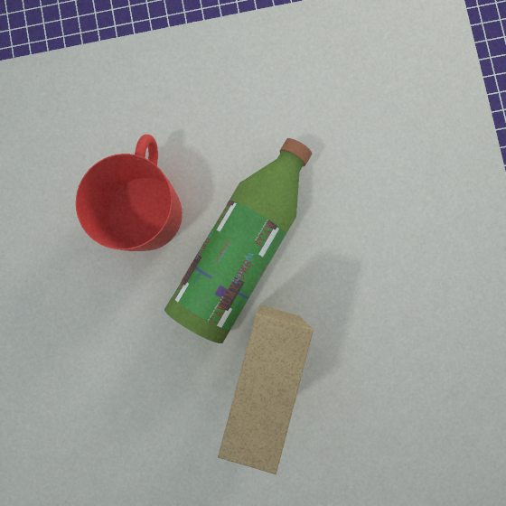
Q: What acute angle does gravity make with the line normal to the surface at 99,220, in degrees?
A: 85 deg.
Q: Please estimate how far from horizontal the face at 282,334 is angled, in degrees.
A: 0 deg.
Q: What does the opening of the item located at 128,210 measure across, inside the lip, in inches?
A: 3.4 in.
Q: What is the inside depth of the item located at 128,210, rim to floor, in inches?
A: 2.6 in.
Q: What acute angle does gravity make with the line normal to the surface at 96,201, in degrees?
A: 86 deg.
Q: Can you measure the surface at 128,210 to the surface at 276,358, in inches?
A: 9.6 in.
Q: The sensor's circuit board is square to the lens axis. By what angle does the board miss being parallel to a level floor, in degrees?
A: 5 deg.
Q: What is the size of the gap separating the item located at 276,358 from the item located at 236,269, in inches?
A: 0.5 in.
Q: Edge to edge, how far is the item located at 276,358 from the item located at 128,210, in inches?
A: 4.4 in.
